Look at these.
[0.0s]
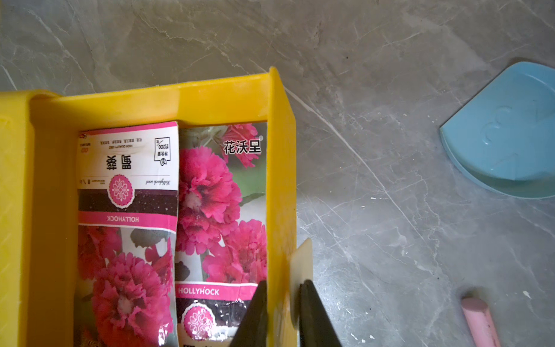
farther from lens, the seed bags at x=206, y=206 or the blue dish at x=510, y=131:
The blue dish
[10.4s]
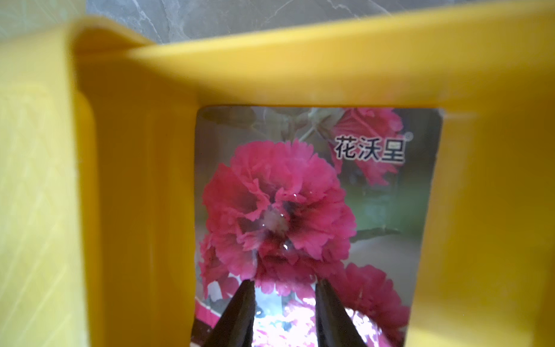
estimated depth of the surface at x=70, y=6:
0.436 m
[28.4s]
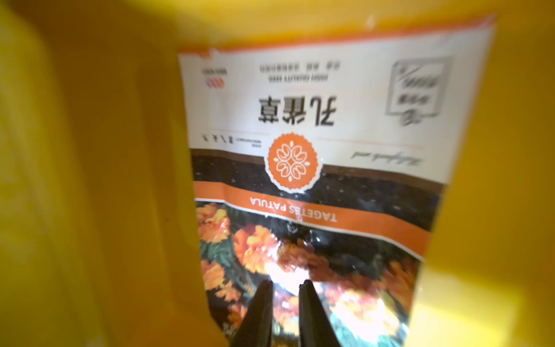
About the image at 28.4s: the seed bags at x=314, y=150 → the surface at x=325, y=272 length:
0.058 m
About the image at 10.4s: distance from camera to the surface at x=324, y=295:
0.079 m
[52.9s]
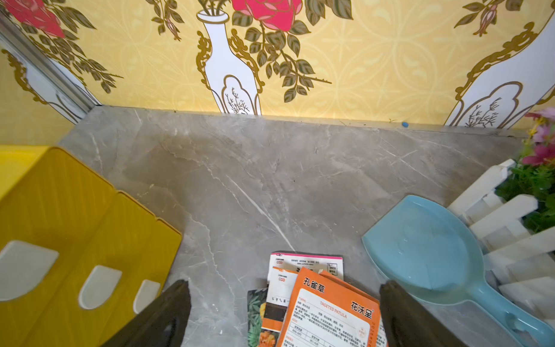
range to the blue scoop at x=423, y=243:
0.308 m
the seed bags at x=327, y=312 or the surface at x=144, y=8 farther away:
The surface at x=144, y=8
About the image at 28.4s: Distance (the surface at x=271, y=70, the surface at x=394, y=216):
0.076 m
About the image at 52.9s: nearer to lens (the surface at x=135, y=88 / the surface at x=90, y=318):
The surface at x=90, y=318
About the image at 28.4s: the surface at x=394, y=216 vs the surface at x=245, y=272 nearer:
The surface at x=394, y=216
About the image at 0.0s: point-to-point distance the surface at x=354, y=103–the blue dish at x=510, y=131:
0.192 m
